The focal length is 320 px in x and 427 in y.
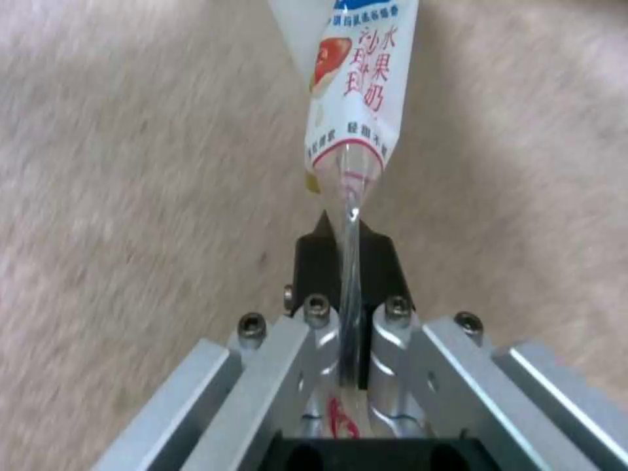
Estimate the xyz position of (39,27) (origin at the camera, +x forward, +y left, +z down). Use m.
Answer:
(0.222, 0.194, -0.110)

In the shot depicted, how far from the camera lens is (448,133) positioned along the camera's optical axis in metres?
0.23

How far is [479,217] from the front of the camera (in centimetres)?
19.8

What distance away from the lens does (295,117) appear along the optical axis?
21.2cm

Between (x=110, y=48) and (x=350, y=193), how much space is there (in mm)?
206

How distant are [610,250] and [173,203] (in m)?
0.27

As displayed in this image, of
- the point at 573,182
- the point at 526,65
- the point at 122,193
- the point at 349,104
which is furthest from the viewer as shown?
the point at 526,65

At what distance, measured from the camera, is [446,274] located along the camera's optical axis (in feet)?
0.58

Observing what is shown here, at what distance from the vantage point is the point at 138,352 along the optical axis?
0.461 ft

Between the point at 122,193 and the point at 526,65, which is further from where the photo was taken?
the point at 526,65

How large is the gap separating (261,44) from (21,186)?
16.4cm

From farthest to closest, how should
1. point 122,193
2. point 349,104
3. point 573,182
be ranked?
point 573,182 → point 122,193 → point 349,104

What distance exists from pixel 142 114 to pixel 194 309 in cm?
10.9

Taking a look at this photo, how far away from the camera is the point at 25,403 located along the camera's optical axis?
128 millimetres

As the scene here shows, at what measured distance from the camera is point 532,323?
6.72 inches

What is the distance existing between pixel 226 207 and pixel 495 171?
0.590 feet

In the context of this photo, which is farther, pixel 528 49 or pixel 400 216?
pixel 528 49

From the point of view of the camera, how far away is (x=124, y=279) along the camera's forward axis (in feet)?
0.50

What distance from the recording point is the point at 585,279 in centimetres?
18.7

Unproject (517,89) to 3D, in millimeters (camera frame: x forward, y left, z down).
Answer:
(261, -170, -91)

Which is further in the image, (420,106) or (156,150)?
(420,106)

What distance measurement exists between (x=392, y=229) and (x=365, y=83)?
7.6 cm

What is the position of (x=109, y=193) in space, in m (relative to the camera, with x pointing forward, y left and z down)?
(0.172, 0.112, -0.018)
